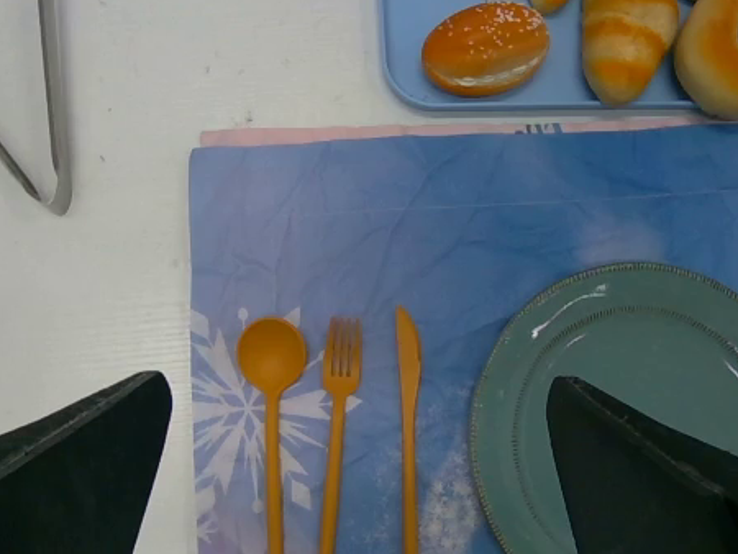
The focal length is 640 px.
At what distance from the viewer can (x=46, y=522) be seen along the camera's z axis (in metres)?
0.097

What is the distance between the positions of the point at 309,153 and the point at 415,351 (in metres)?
0.144

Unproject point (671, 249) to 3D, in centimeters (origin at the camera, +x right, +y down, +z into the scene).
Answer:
(19.8, -1.8, 41.6)

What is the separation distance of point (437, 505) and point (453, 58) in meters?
0.272

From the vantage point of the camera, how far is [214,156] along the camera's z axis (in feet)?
1.358

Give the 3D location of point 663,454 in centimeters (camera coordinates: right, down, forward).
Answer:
(4.4, 2.6, 9.3)

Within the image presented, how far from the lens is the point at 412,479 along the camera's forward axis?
1.221 ft

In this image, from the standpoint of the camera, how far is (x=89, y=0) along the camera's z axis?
43.6 centimetres

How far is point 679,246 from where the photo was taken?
416 mm

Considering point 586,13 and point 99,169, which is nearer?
point 99,169

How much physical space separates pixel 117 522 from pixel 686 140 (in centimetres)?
43.3

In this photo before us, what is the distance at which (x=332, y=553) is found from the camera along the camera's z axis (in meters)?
0.360

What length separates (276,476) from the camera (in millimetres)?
367

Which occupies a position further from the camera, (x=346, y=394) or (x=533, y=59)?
(x=533, y=59)

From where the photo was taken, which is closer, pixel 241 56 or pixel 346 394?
pixel 346 394

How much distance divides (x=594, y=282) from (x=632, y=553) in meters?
0.315

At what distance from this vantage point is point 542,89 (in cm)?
43.8

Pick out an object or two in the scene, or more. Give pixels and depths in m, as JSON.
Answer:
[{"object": "green plate", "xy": [635, 387], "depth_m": 0.390}, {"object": "bread", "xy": [484, 48], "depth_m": 0.397}, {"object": "blue tray", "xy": [405, 10], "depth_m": 0.446}]
